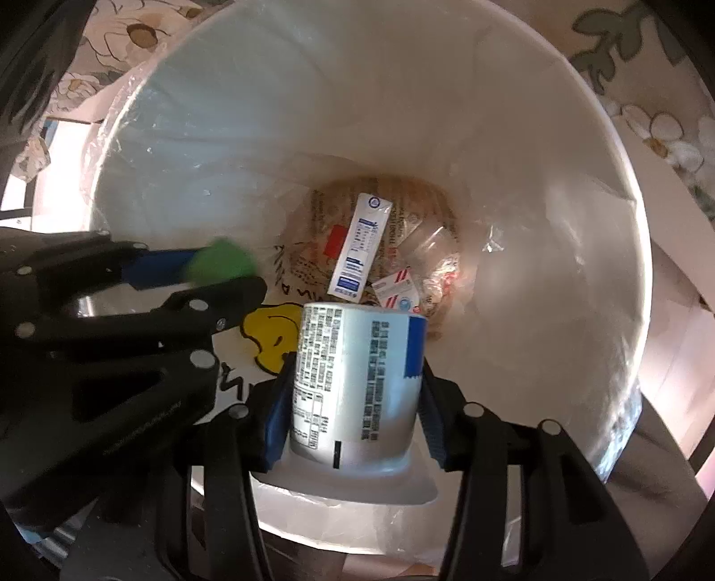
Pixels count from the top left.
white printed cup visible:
true
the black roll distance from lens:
not in the image
